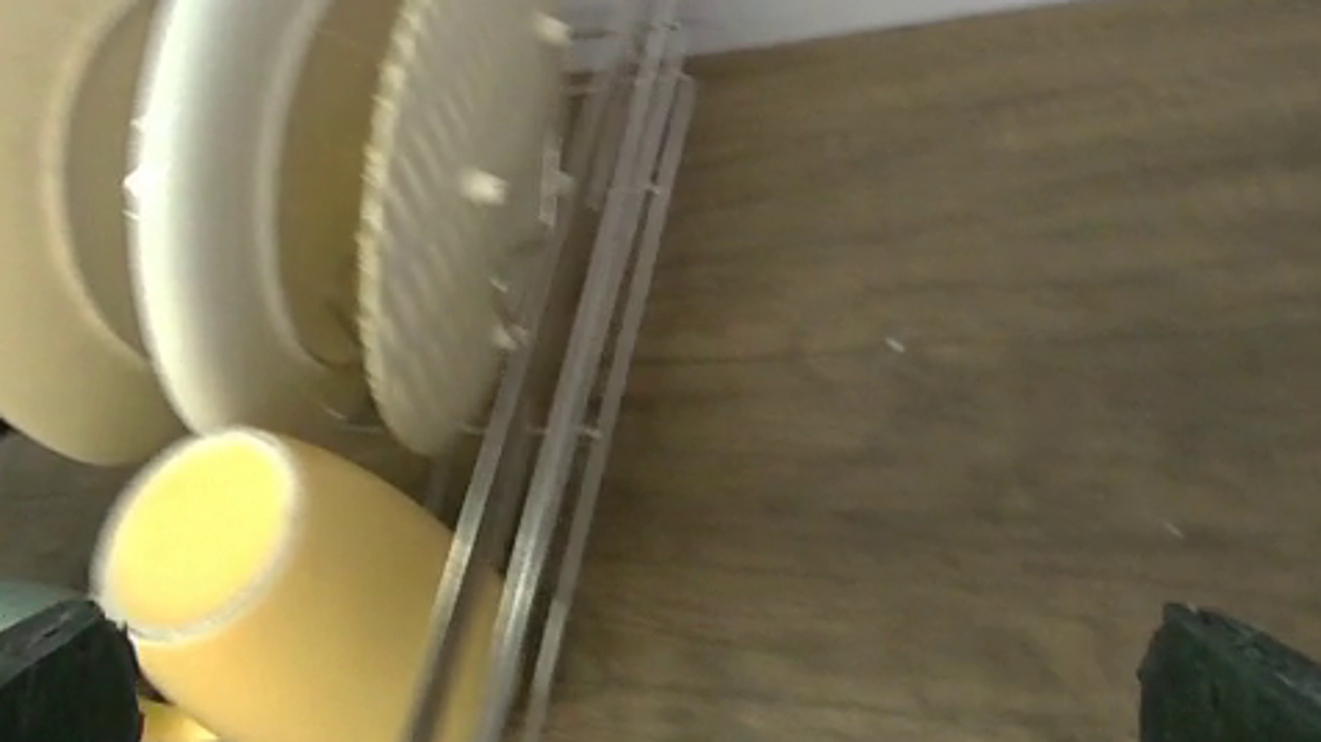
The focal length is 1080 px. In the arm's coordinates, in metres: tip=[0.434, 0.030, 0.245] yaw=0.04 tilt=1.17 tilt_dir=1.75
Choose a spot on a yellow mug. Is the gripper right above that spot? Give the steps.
Yellow mug: at (267, 568)
Spot straight below the gripper: below the picture
Gap right in the picture ≈ -0.122 m
Gap up in the picture ≈ 0.074 m
Picture right, in the arm's axes = (cos(yaw), sin(yaw)) = (cos(0.04), sin(0.04)) = (0.999, 0.040)
Picture up, in the arm's axes = (-sin(yaw), cos(yaw)) = (-0.040, 0.999)
Move = gap right · picture right + gap up · picture up = -0.122 · (0.999, 0.040) + 0.074 · (-0.040, 0.999) = (-0.125, 0.069) m
New position = tip + move = (0.434, 0.030) + (-0.125, 0.069) = (0.309, 0.099) m
Distance to move = √((-0.125)² + 0.069²) = 0.143 m
Lined up (within 0.02 m)? 0.143 ≥ 0.02, so no
